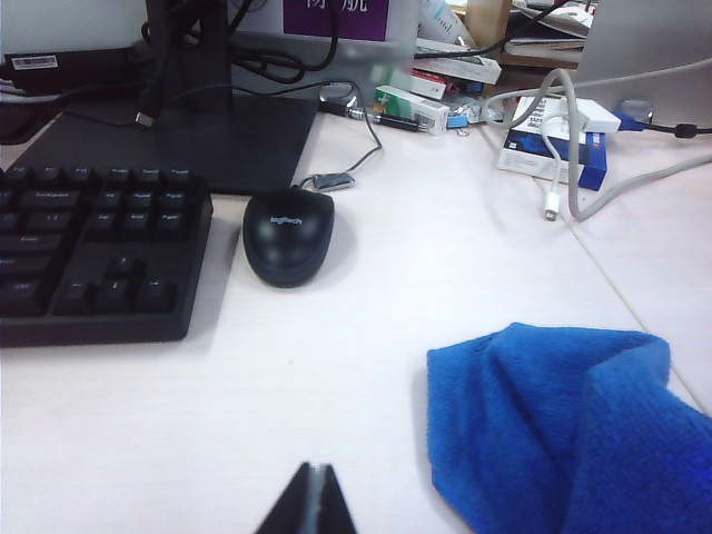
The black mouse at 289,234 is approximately 6 centimeters in width.
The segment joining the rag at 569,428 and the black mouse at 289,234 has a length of 19 centimeters.
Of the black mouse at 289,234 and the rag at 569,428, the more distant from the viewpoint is the black mouse.
